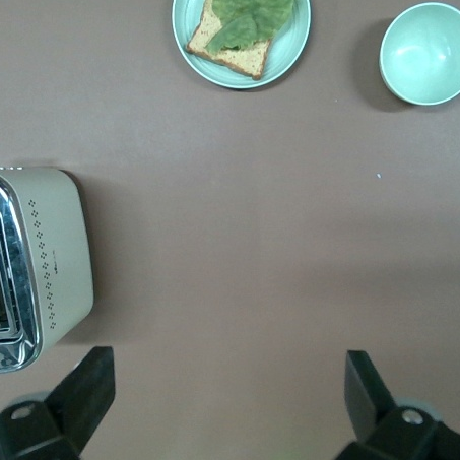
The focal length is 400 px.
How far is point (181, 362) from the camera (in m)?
0.667
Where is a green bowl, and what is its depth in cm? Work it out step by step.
Location: (431, 45)
Edge pixels: (429, 2), (429, 105)
Apparent size = 105 - 2 = 103 px
Physical size ~ 13.8 cm
Distance = focal length * physical size / apparent size = 400 * 13.8 / 103 = 53.6 cm
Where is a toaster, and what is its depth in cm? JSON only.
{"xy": [11, 222], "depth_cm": 45.6}
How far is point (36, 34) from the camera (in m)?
0.594
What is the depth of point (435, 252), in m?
0.634
